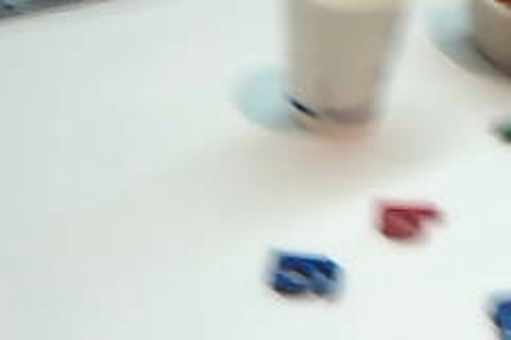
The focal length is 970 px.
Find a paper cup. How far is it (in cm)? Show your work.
Pixel: (330, 71)
Opposite edges: (289, 38), (394, 38)
Apparent size = 394 - 289 = 105 px
Physical size ≈ 5.5 cm
Distance from the camera = focal length * physical size / apparent size = 970 * 5.5 / 105 = 50.8 cm
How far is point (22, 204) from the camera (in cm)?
46.2
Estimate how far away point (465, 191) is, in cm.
50.2
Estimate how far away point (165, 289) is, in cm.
42.1
